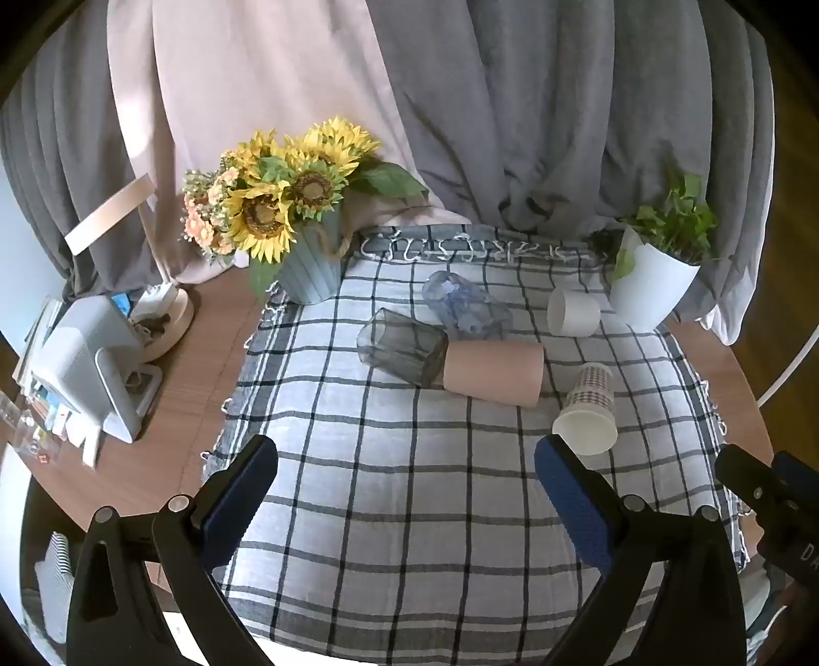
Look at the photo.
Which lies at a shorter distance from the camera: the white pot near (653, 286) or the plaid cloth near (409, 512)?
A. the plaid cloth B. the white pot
A
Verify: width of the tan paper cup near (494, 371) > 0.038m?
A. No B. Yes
B
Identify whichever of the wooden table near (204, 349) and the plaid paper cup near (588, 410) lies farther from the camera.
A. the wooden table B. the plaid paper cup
A
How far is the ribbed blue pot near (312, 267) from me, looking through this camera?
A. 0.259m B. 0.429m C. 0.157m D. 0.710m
B
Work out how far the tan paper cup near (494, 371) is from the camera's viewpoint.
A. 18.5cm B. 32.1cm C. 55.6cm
B
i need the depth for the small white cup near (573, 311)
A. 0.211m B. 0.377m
B
